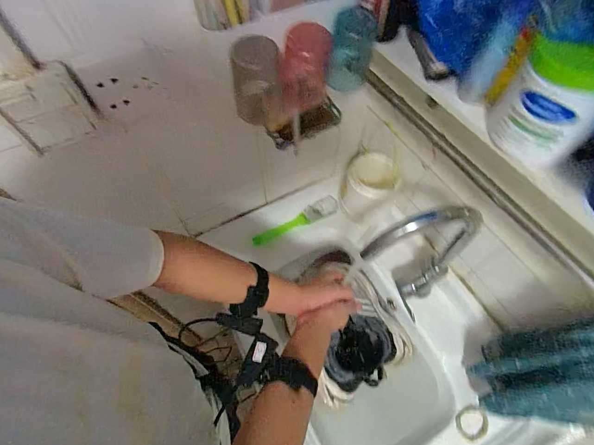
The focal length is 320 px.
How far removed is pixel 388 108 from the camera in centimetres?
64.7

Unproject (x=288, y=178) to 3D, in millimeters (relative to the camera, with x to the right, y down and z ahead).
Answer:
(-22, -111, 811)

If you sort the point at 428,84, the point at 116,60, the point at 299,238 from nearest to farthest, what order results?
the point at 116,60, the point at 428,84, the point at 299,238

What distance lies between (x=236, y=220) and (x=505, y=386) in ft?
1.99

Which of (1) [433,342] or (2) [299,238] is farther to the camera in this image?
(2) [299,238]

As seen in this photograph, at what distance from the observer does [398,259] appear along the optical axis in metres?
0.75

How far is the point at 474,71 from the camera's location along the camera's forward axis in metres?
0.38

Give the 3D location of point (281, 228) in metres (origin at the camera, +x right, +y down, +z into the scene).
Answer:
(-0.038, 0.016, 0.810)

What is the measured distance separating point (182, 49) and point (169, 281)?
0.29m

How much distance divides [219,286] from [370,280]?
1.412 feet

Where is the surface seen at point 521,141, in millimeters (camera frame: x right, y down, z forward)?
(240, -87, 345)

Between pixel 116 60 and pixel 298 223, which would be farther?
pixel 298 223

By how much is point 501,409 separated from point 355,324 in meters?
0.29

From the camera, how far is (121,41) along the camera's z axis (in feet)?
1.21

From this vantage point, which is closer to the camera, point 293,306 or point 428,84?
point 428,84

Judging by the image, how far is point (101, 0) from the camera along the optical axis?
0.34 metres

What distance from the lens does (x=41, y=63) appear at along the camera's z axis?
1.165ft

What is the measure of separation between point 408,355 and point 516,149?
0.53 meters

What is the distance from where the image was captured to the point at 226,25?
1.211 ft

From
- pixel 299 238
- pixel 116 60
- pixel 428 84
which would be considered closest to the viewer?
pixel 116 60

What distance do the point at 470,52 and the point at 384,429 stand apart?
2.197ft

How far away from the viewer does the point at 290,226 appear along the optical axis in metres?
0.81

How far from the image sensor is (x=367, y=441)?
2.073ft
